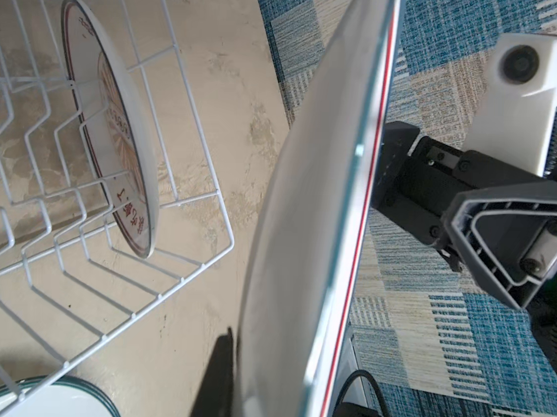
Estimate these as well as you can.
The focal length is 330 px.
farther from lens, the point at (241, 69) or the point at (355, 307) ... the point at (355, 307)
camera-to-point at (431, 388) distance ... 791 mm
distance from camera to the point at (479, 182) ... 225 mm
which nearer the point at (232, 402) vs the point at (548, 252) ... the point at (232, 402)
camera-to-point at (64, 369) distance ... 208 mm
